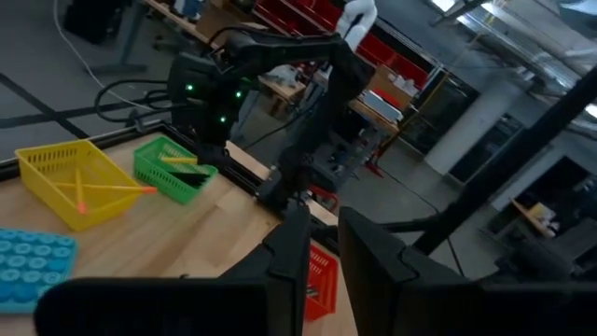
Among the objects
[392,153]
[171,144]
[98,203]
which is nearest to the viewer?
[98,203]

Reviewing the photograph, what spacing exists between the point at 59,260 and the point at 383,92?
2.713 meters

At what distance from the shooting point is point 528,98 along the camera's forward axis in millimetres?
4704

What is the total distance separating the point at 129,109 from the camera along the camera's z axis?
92.41 inches

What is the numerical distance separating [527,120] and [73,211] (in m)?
5.978

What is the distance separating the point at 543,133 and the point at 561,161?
17.875ft

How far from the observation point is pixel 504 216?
507.0cm

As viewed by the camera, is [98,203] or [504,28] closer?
[98,203]

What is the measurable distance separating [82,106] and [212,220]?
2007 mm

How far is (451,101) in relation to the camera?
194.86 inches

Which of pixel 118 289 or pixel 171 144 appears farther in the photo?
pixel 171 144

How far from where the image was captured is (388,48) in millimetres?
3920

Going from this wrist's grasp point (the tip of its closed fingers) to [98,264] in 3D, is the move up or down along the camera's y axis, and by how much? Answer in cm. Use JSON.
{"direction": "down", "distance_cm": 11.8}

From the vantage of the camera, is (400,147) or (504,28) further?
(400,147)

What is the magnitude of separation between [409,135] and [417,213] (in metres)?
1.644

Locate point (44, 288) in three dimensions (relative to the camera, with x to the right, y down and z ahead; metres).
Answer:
(-0.305, 0.141, 0.357)

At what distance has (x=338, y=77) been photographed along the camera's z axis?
0.657m

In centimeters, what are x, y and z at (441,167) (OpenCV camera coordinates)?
(249.0, -5.8, 530.4)

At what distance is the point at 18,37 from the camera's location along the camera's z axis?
2267 millimetres

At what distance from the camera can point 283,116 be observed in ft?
12.837

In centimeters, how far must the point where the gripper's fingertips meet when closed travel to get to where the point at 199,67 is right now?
43.2

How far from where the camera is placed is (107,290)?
1.37 inches

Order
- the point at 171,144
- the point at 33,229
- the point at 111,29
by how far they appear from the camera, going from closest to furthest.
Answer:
the point at 33,229
the point at 171,144
the point at 111,29

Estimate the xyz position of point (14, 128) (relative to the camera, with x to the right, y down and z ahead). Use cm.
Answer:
(-152.7, -22.7, 159.9)

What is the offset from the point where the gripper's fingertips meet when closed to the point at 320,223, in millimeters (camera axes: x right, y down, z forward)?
(45, 126, 724)

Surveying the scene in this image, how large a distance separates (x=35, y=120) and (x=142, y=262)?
183.3 centimetres

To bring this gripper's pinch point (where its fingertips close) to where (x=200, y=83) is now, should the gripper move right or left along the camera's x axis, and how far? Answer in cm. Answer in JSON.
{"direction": "left", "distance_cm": 16.7}
